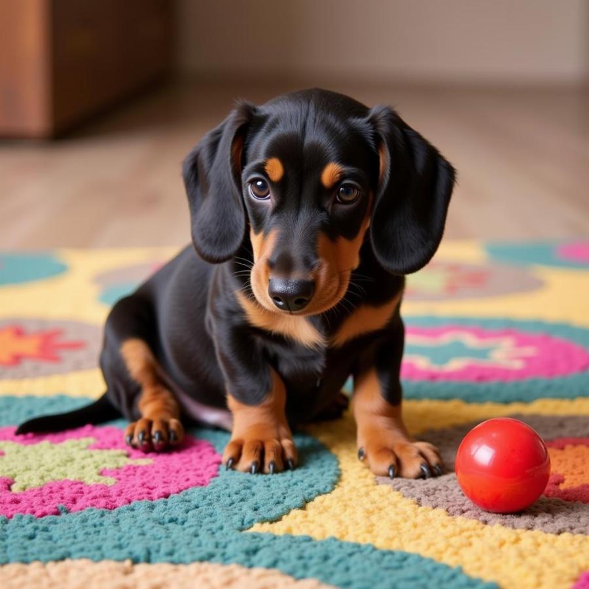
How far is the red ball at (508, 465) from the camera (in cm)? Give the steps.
Opposite edges: (454, 465), (550, 465)
Physical span ≈ 4.3 cm
Apparent span = 550 - 454 = 96 px
Focal length ≈ 1640 px
Distance from the camera = focal length * physical span / apparent span = 1640 * 4.3 / 96 = 73.5 cm
